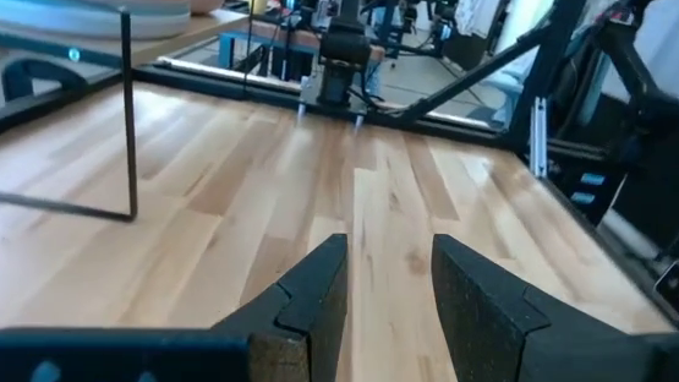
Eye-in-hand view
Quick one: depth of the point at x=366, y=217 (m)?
around 0.450 meters
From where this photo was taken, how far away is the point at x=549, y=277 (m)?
around 0.406 meters
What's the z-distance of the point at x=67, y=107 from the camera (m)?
around 0.565 meters
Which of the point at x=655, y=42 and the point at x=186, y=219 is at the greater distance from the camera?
the point at x=655, y=42
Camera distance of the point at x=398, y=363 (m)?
around 0.283 meters
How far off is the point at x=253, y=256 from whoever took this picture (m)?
around 0.358 meters
